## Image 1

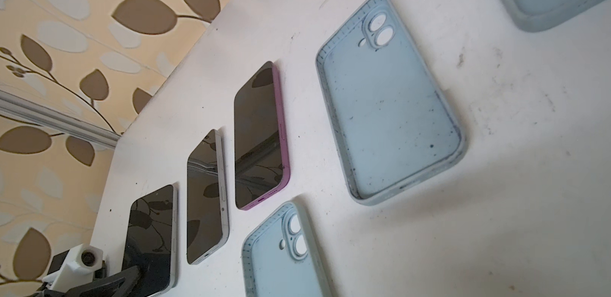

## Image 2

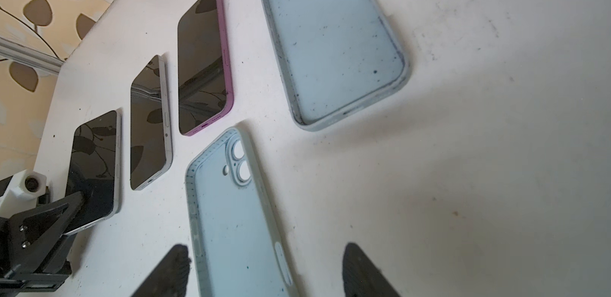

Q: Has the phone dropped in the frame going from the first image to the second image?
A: no
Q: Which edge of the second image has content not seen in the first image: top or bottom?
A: bottom
